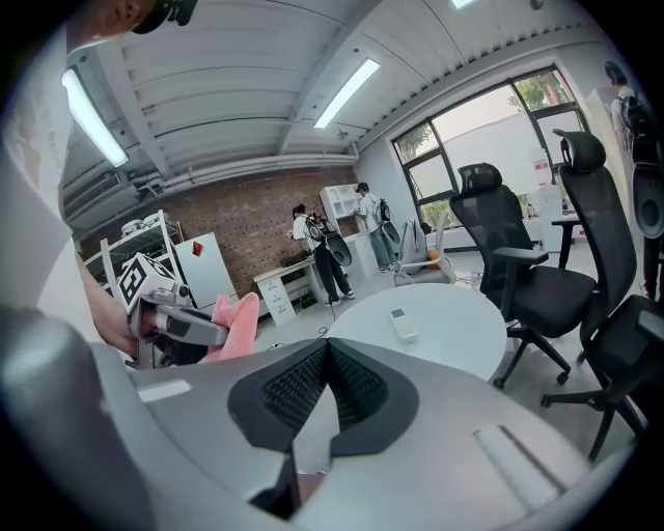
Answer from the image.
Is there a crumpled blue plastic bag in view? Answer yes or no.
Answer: no
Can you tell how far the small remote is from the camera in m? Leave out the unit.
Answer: 0.37
